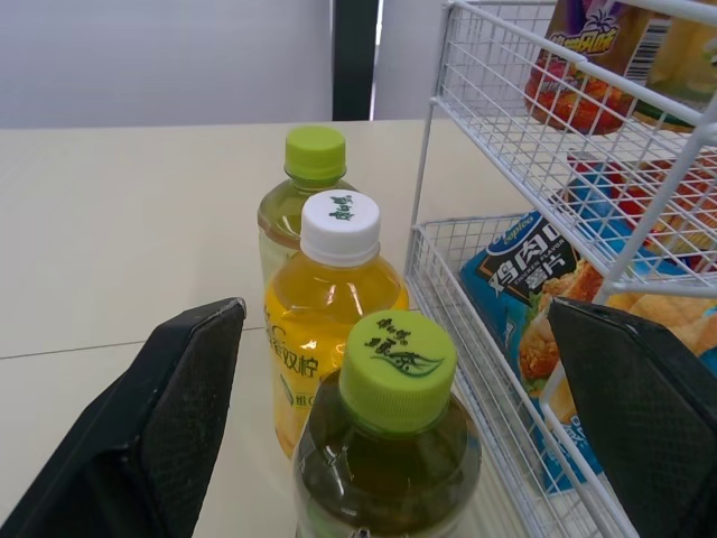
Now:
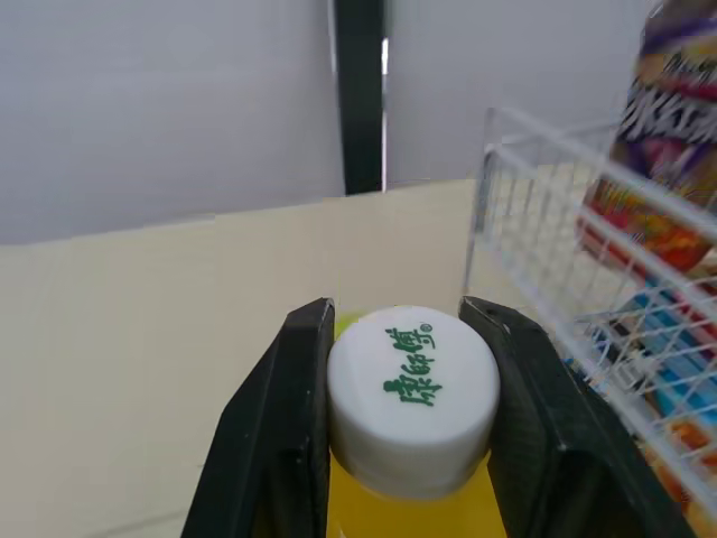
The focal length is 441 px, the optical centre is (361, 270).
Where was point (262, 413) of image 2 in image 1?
on the gripper
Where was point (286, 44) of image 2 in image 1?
out of view
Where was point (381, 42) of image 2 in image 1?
out of view
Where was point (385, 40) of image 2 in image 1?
out of view
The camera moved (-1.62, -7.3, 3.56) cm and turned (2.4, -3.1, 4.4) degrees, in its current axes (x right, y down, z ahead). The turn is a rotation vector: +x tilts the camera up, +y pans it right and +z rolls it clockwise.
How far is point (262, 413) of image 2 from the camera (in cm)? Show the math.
Same point in image 1: it moves with the camera, so can't triangulate
Estimated depth: about 6.2 cm
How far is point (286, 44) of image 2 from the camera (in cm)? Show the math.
Same point in image 1: out of view, so can't triangulate
Estimated depth: about 60.5 cm
